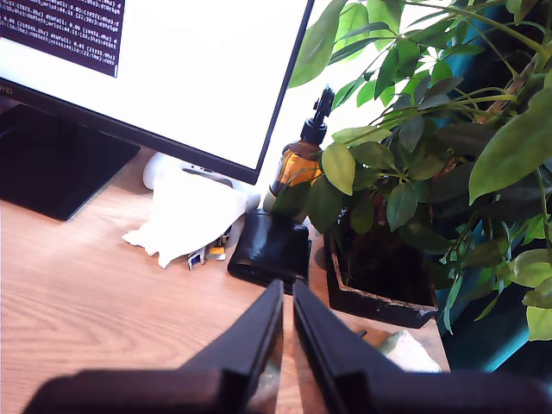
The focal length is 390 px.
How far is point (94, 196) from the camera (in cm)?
49.1
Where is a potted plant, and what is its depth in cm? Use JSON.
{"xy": [445, 177], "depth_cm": 33.8}
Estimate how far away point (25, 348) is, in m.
0.327
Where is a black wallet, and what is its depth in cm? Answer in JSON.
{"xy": [272, 249], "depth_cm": 47.2}
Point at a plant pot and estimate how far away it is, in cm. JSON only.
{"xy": [412, 312], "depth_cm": 44.7}
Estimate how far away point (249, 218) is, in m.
0.511
